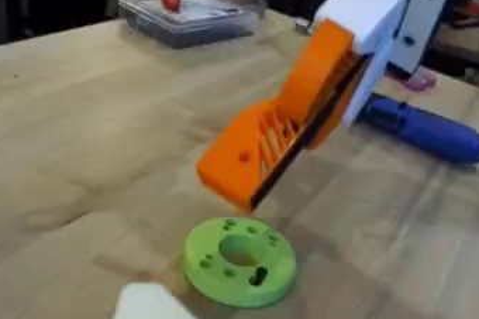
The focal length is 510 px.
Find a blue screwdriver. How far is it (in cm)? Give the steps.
Location: (426, 130)
Opposite edges: (426, 151), (440, 116)
Apparent size = √((440 − 426)² + (151 − 116)²) = 38 px
True size ≈ 4.5 cm
Distance from the camera = focal length × true size / apparent size = 510 × 4.5 / 38 = 60.4 cm
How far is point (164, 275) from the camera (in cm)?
38.9
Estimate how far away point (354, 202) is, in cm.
52.5
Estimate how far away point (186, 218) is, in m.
0.45
